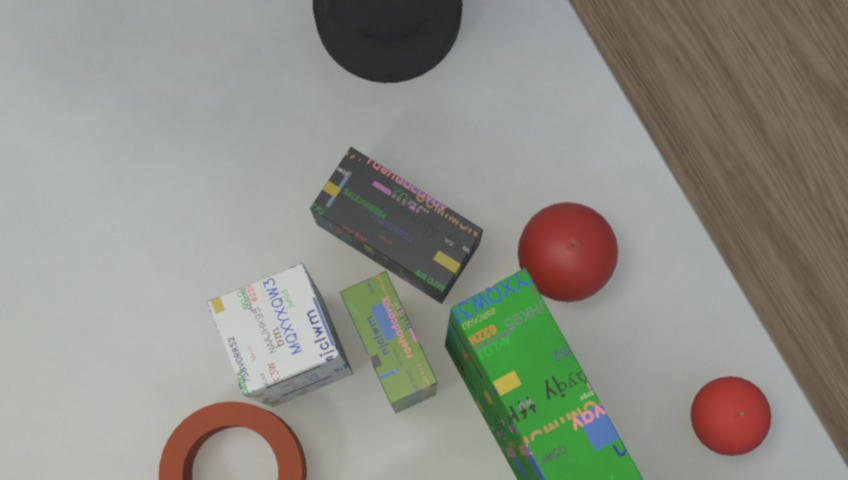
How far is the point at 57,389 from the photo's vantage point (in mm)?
1160

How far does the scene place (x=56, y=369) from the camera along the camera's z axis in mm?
1163

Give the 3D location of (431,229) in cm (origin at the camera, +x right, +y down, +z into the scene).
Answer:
(0.6, -0.8, 110.3)

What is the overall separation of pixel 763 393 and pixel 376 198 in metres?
0.350

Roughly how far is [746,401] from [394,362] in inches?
11.85

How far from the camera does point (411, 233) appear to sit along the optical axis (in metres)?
1.102

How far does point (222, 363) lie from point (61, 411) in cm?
13.9

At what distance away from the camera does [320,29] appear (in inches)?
46.32

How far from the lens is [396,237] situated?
110.2 cm

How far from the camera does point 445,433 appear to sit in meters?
1.154

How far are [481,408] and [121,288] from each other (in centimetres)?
32.1

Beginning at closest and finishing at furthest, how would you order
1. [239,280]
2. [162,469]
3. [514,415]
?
1. [514,415]
2. [162,469]
3. [239,280]

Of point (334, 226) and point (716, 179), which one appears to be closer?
point (334, 226)

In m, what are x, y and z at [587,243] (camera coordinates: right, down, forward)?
(0.130, 0.003, 1.105)

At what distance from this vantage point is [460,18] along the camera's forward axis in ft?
3.870

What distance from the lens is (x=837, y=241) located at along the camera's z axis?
1909 mm

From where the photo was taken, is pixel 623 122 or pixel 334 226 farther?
pixel 623 122
